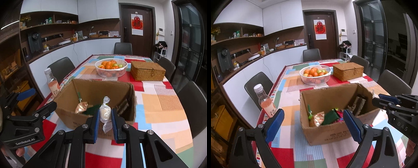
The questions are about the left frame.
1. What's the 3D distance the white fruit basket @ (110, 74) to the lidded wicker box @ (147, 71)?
25.4 cm.
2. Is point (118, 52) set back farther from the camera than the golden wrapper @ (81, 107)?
Yes.
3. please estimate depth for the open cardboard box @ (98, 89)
30.1 cm.
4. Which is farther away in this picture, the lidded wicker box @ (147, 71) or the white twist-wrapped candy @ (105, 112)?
The lidded wicker box.
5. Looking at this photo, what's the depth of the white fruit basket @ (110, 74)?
55.6 cm.
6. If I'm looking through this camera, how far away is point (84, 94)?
33.8 cm.
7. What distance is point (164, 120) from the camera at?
25.8 cm.
